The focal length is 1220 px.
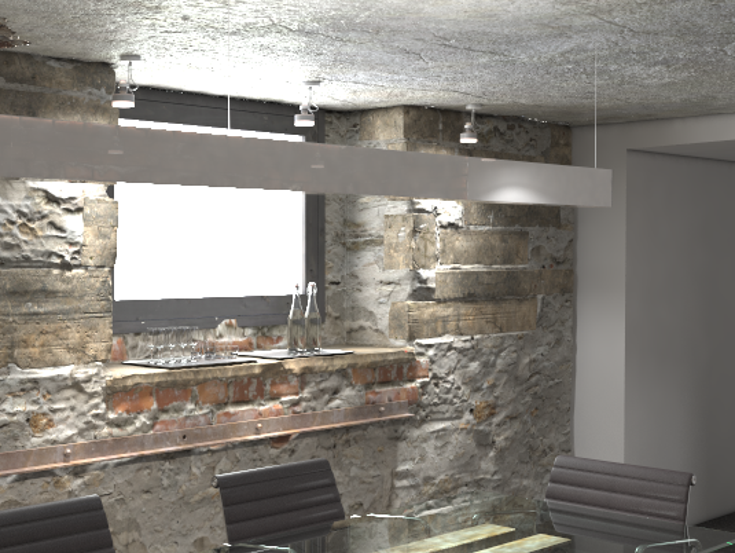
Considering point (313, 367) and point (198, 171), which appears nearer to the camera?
point (198, 171)

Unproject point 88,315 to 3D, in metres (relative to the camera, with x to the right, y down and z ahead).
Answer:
(-0.96, 0.13, 4.13)

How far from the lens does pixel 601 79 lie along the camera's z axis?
472cm

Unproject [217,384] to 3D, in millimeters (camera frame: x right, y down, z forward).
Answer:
(-564, 407, 4556)

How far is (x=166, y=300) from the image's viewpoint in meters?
4.86

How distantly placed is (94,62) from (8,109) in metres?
0.39

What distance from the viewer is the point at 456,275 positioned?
5669 mm

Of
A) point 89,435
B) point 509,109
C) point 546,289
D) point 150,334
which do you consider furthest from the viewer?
point 546,289

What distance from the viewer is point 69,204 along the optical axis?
4058mm

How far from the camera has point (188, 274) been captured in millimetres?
4981

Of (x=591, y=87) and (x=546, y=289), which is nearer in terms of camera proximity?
(x=591, y=87)

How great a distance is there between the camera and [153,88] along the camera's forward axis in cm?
482

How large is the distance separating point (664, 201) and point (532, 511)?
3.20m

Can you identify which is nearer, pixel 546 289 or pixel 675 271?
pixel 546 289

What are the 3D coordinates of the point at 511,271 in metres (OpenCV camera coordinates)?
(0.70, -0.02, 6.01)

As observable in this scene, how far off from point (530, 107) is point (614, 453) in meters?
1.88

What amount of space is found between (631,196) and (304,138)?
183cm

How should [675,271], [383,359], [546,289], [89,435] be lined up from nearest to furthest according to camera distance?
[89,435] → [383,359] → [546,289] → [675,271]

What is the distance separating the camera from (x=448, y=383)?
564 centimetres

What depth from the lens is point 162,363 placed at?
4.49m

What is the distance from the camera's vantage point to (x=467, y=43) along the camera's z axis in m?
3.89

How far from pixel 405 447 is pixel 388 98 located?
1.53 meters

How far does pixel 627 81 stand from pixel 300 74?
128cm
